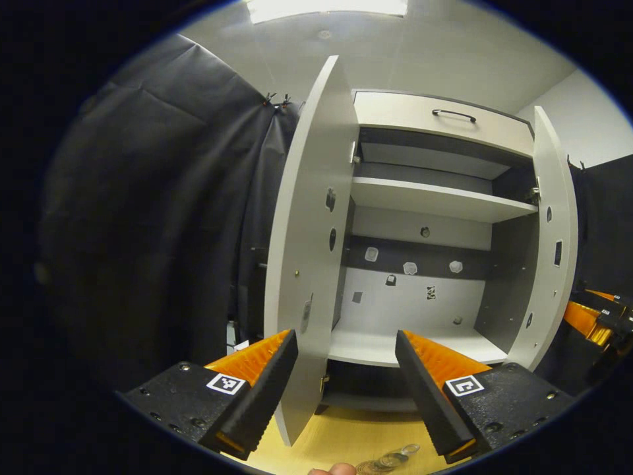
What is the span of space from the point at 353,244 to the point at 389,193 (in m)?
0.249

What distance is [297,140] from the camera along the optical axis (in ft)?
0.584

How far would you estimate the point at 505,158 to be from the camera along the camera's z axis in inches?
13.63

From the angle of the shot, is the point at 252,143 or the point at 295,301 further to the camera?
the point at 252,143

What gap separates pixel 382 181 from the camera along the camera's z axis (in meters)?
0.421

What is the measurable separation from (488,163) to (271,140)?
31.82 inches

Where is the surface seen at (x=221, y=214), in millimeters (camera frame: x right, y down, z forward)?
(-317, -87, 645)

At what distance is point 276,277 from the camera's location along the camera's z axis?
0.166 meters

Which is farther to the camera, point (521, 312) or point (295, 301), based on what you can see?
point (521, 312)

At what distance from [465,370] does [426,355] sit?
28 millimetres

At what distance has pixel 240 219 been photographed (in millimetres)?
713

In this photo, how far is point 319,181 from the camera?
0.754ft

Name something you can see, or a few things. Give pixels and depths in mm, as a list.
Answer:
- lone pale cabinet (429, 198): 439 mm

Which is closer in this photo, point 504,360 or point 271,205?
point 504,360

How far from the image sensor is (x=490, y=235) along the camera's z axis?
0.523 meters

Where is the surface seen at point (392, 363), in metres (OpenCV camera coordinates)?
(0.153, 0.312, 0.357)

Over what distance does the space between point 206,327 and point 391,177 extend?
2.802 feet

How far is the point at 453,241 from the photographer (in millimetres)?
565
